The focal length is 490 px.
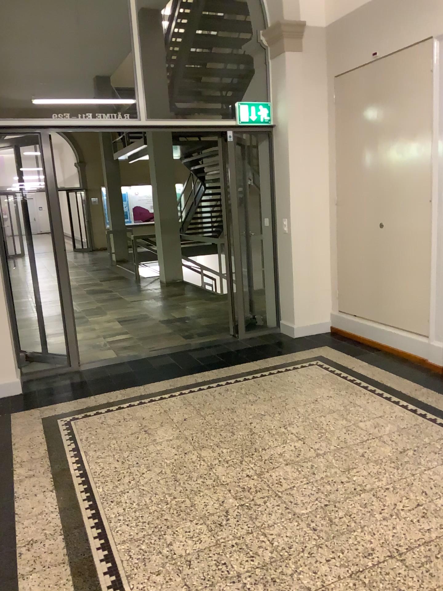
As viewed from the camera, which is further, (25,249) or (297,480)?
(25,249)

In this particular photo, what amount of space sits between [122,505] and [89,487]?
0.27m

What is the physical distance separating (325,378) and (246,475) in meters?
1.50

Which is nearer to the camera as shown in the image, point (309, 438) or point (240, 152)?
point (309, 438)

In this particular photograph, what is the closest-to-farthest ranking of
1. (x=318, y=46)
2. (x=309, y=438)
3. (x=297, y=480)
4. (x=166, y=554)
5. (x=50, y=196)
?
(x=166, y=554) → (x=297, y=480) → (x=309, y=438) → (x=50, y=196) → (x=318, y=46)

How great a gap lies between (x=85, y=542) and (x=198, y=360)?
7.88 ft

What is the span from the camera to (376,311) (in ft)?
14.9

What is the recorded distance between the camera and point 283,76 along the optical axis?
184 inches

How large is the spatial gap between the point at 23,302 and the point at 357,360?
117 inches

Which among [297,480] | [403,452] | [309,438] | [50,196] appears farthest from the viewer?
[50,196]

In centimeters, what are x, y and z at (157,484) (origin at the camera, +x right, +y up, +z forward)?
(-33, -102, 256)

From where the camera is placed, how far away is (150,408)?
354 cm

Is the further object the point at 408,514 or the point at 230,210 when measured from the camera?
the point at 230,210

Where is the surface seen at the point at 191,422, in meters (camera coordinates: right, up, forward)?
(-0.19, -0.89, 3.27)

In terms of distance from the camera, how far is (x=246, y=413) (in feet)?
11.0

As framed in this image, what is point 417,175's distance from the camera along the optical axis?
3.87 metres

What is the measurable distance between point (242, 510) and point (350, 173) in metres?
3.38

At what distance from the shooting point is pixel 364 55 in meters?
4.23

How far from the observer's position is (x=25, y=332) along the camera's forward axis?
449 centimetres

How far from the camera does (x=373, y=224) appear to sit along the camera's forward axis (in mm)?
4422

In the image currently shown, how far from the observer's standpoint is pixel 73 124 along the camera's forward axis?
413 centimetres

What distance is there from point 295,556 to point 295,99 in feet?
13.0

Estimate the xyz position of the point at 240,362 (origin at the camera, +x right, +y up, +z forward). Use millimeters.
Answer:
(172, -649, 4324)
